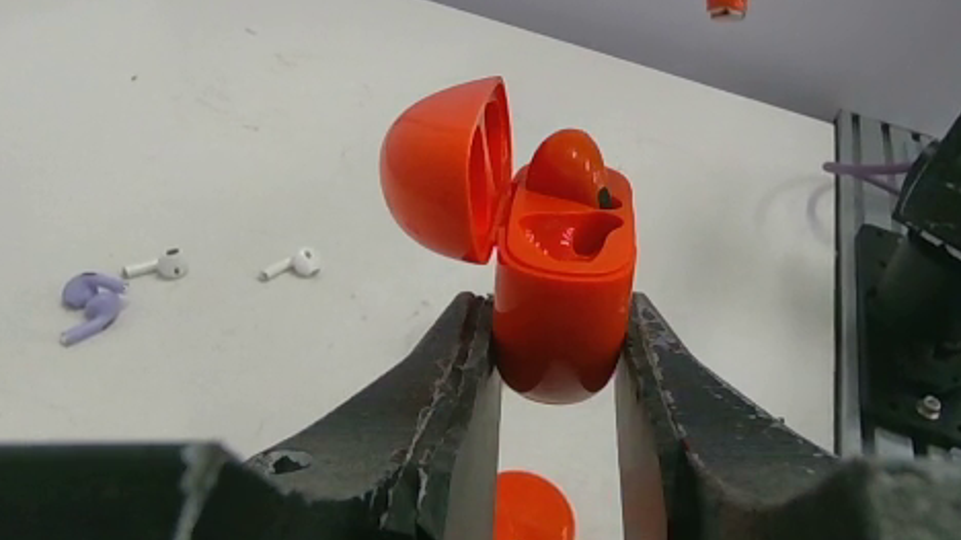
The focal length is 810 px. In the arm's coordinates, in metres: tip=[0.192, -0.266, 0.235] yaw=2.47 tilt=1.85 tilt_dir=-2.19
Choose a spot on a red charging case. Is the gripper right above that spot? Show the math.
Red charging case: at (565, 267)
Where the gripper would land: (560, 312)
Offset right in the image ≈ -0.005 m
Offset up in the image ≈ -0.026 m (measured parallel to the ground, though from here the point appears above the landing spot)
Image right, in the arm's axes = (cos(yaw), sin(yaw)) = (cos(2.47), sin(2.47)) = (-0.783, 0.622)
Image up, in the arm's axes = (-sin(yaw), cos(yaw)) = (-0.622, -0.783)
Move = offset right × image right + offset up × image up = -0.005 × (-0.783, 0.622) + (-0.026) × (-0.622, -0.783) = (0.020, 0.017) m
Goal = tip + move = (0.192, -0.266) + (0.020, 0.017) = (0.212, -0.249) m
Length of the move = √(0.020² + 0.017²) = 0.026 m
Lined up (within 0.02 m)? 0.026 ≥ 0.02, so no
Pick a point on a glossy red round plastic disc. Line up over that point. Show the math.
Glossy red round plastic disc: at (532, 514)
Where the gripper would land: (560, 312)
Offset right in the image ≈ 0.020 m (measured parallel to the ground, though from here the point appears left of the landing spot)
Offset up in the image ≈ 0.097 m (measured parallel to the ground, though from here the point appears below the landing spot)
Image right, in the arm's axes = (cos(yaw), sin(yaw)) = (cos(2.47), sin(2.47)) = (-0.783, 0.622)
Image up, in the arm's axes = (-sin(yaw), cos(yaw)) = (-0.622, -0.783)
Move = offset right × image right + offset up × image up = 0.020 × (-0.783, 0.622) + 0.097 × (-0.622, -0.783) = (-0.076, -0.064) m
Goal = tip + move = (0.192, -0.266) + (-0.076, -0.064) = (0.116, -0.330) m
Length of the move = √((-0.076)² + (-0.064)²) = 0.099 m
Already lined up (within 0.02 m)? 0.099 ≥ 0.02, so no
